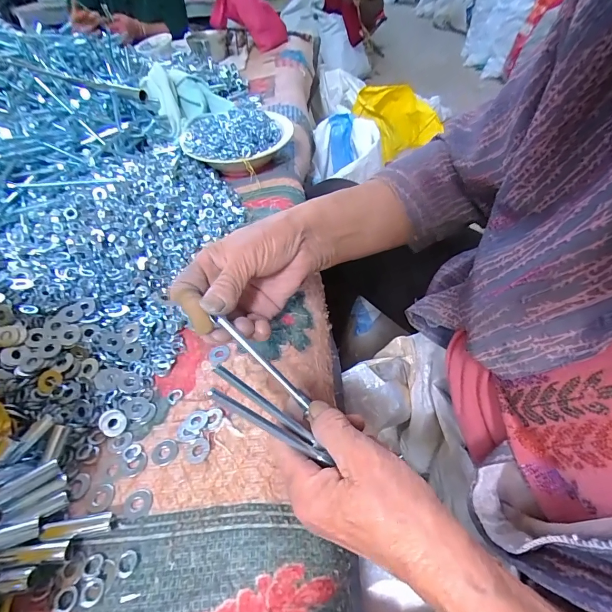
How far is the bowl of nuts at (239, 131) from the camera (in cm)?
57.2
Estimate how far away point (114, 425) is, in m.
0.284
